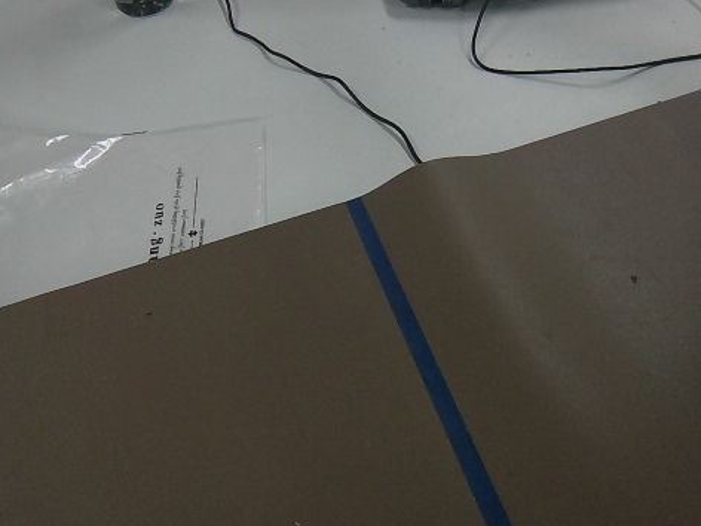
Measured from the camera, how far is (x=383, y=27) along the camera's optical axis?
71.5 centimetres

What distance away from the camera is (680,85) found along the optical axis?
2.012ft

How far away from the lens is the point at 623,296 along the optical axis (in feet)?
1.18

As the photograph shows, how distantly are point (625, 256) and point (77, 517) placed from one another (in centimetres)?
30.8

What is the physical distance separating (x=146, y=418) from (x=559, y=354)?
0.21 m

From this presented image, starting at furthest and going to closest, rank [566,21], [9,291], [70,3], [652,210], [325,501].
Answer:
[70,3] → [566,21] → [9,291] → [652,210] → [325,501]

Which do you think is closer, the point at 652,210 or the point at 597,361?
the point at 597,361

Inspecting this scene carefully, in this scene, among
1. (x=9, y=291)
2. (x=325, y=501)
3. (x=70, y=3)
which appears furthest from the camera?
(x=70, y=3)

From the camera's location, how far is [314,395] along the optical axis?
345mm

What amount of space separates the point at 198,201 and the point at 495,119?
0.875 feet

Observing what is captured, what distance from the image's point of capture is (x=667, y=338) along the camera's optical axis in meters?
0.34

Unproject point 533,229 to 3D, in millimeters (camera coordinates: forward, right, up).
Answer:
(394, 104, 19)

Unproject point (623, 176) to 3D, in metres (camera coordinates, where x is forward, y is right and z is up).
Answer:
(0.411, 0.161, 0.051)

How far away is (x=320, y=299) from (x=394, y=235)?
0.06 metres

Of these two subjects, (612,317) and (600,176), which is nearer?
(612,317)

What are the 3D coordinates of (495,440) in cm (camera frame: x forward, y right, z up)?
(31.9, 6.7, -8.2)

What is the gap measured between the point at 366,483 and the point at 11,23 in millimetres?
742

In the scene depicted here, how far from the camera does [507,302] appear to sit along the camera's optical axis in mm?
366

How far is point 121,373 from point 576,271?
9.87 inches

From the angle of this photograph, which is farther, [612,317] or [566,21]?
[566,21]

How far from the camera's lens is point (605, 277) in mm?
369

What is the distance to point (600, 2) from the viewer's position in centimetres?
70.0

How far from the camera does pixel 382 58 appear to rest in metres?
0.68
